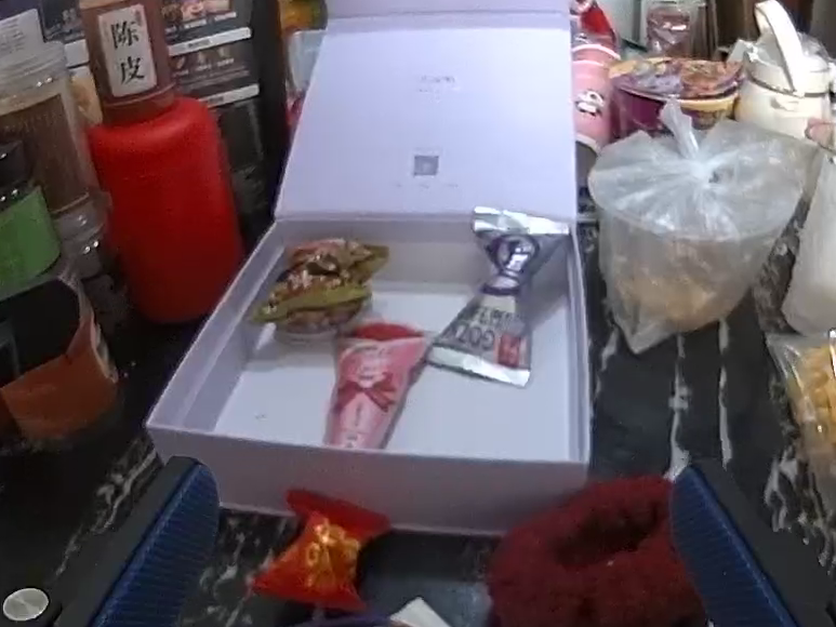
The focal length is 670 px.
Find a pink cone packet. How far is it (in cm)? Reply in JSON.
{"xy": [373, 397], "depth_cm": 38.9}
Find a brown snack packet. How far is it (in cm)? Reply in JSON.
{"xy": [324, 278], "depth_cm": 42.3}
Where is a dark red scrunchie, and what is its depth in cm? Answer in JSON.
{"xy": [589, 570], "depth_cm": 25.0}
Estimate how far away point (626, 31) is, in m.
1.077
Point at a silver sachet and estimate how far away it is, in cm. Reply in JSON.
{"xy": [498, 299], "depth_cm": 41.9}
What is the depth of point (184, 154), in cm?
42.2
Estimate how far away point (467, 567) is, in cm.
30.5
